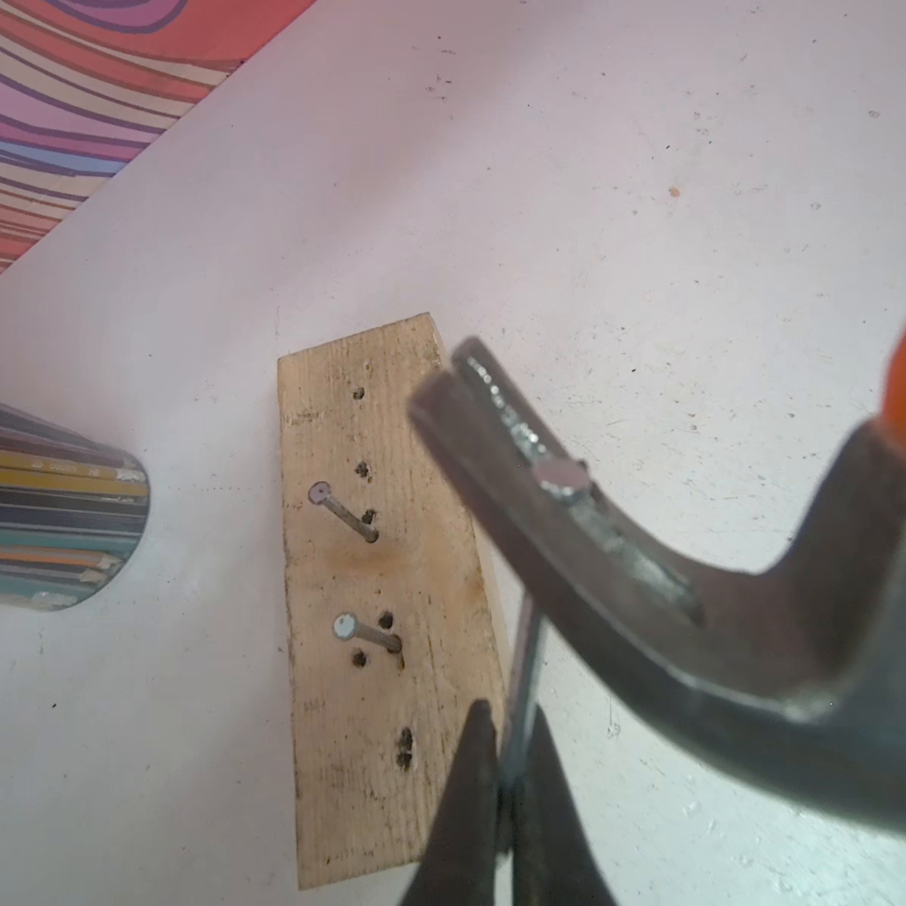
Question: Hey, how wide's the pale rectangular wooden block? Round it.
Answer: 0.08 meters.

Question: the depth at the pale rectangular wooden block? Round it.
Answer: 0.17 meters.

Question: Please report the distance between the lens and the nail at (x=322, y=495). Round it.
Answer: 0.17 meters.

